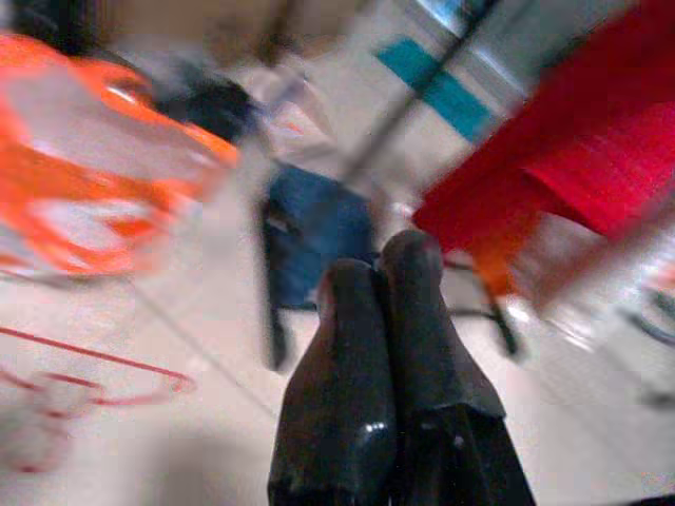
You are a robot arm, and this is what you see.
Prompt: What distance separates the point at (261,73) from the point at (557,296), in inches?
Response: Estimated: 32.7 inches.

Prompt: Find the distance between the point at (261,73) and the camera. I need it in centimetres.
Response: About 104.2 centimetres from the camera.

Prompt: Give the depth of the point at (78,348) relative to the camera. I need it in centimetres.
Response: About 64.1 centimetres.

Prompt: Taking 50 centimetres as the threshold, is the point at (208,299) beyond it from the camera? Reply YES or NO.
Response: YES

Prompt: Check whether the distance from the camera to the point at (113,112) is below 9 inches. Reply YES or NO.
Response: NO

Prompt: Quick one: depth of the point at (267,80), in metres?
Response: About 1.015 metres from the camera.

